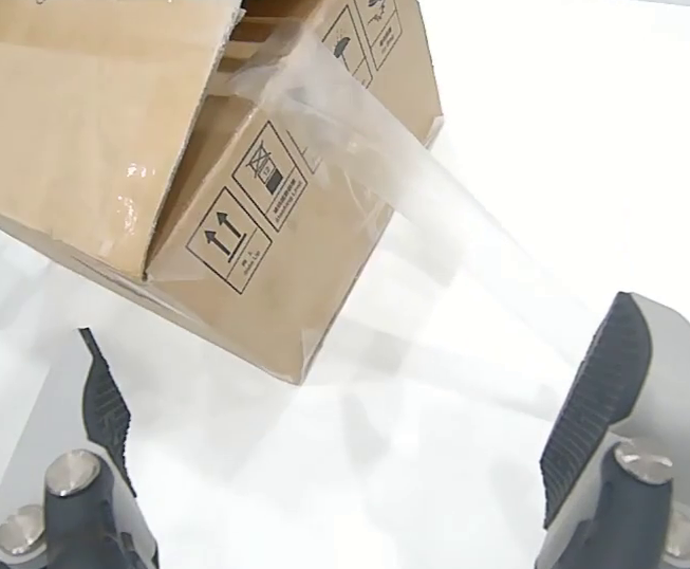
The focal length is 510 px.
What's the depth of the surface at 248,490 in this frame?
13.0in
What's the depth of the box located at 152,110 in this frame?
8.5in
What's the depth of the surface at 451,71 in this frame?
16.0in
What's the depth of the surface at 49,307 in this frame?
18.0in
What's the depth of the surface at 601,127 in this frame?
13.5in
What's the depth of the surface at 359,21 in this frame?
10.4in
